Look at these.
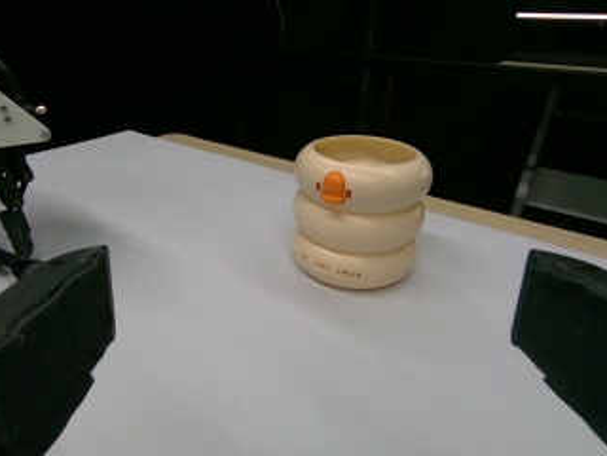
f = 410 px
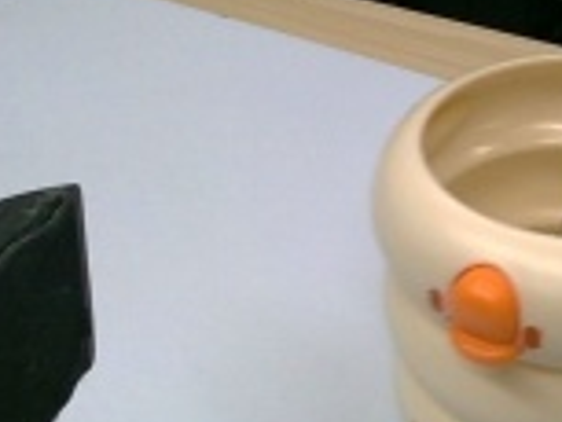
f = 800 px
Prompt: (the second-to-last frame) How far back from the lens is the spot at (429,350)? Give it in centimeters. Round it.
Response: 27

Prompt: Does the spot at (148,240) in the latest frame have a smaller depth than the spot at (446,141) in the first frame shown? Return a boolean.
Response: true

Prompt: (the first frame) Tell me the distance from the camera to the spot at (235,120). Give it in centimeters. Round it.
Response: 155

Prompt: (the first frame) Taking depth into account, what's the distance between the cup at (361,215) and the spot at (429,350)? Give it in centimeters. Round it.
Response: 10

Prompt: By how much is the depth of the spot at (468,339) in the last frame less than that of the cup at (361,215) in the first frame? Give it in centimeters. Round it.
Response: 12

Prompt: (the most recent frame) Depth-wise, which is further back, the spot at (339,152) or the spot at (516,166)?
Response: spot at (339,152)

